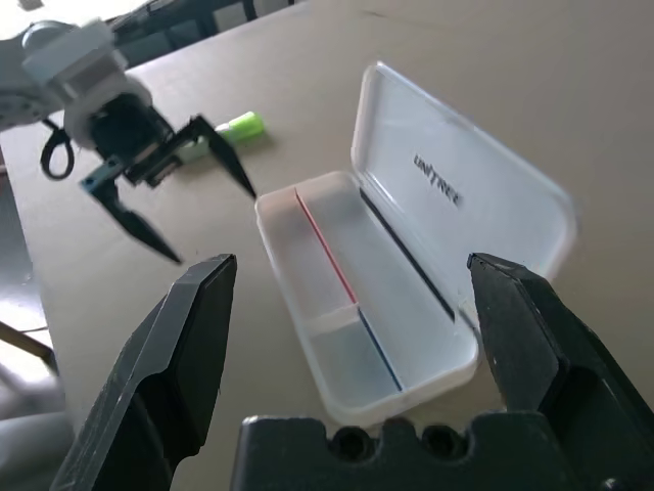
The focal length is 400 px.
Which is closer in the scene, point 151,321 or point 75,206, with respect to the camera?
point 151,321

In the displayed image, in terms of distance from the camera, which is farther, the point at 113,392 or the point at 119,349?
the point at 119,349

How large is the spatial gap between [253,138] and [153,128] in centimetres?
15.8

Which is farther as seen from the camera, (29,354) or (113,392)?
(29,354)

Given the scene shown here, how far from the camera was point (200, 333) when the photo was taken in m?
0.096

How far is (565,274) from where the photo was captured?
0.255 meters

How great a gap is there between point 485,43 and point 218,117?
0.361 m

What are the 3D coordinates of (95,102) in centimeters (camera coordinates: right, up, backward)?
(-16.4, 10.3, -29.1)

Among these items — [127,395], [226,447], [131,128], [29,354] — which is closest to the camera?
[127,395]

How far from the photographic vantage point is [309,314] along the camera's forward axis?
26.0cm

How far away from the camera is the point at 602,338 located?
0.222 meters

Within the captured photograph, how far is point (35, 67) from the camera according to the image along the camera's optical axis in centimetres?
26.3

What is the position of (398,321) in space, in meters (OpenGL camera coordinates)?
(0.048, -0.048, -0.250)

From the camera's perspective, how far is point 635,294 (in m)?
0.237

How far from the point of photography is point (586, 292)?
24.4cm

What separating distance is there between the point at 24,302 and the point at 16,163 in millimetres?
1069

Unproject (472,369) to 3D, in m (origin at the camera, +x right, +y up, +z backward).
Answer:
(0.084, -0.069, -0.223)

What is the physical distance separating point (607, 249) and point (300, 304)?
0.672 feet

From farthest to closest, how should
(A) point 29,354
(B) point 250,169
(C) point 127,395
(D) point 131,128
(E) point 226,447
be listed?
(A) point 29,354
(B) point 250,169
(D) point 131,128
(E) point 226,447
(C) point 127,395

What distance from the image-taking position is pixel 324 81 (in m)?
0.521

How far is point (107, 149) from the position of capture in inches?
11.53

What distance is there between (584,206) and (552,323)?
0.258 metres

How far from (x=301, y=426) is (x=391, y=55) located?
22.49 inches
